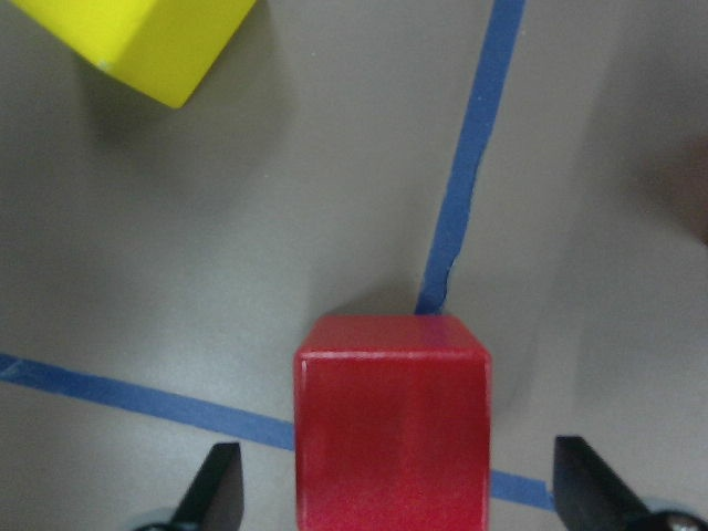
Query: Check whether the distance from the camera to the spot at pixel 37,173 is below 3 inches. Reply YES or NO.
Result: NO.
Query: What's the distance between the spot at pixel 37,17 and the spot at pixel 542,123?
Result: Around 5.7 inches.
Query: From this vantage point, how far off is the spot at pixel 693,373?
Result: Around 6.9 inches.
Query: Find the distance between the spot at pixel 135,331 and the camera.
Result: Around 7.1 inches.
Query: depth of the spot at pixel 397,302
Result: Around 6.9 inches.
